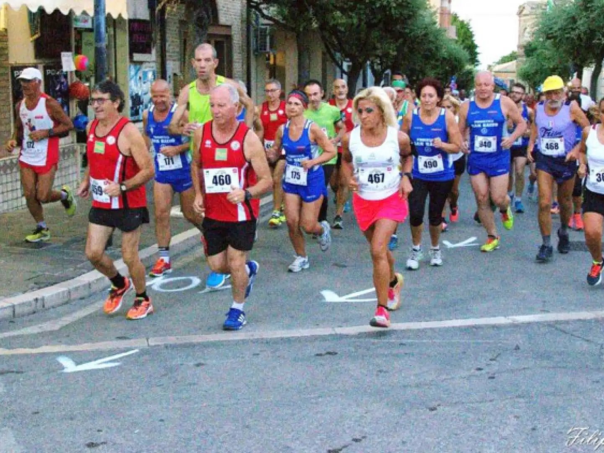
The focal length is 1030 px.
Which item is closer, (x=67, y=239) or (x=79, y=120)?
(x=67, y=239)

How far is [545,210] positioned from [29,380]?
6117 mm

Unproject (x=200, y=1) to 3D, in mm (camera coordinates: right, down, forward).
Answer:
(-1408, -3136, 14311)

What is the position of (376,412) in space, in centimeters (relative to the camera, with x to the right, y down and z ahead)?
(39, 97, 537)

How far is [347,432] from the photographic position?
5.06 meters

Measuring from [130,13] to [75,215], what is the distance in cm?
662

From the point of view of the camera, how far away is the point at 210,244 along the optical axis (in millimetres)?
7565

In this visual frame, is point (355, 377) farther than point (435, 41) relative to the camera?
No

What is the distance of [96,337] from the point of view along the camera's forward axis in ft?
24.1

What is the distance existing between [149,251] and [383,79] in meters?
39.3

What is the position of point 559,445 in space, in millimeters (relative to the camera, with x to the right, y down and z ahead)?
(1221, 1040, 4849)

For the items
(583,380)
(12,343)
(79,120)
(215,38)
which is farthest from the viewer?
(215,38)

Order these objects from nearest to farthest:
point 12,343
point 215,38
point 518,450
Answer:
point 518,450, point 12,343, point 215,38

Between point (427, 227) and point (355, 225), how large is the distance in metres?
0.94

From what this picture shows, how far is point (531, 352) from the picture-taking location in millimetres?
6606

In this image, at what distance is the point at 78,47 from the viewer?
54.3ft

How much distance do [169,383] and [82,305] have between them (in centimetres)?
284

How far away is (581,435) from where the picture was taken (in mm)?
4979

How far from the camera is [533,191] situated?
1690 centimetres

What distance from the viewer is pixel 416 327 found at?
7.43m

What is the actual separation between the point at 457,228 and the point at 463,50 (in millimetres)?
57412

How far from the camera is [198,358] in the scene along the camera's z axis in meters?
6.57

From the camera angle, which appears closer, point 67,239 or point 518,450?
point 518,450
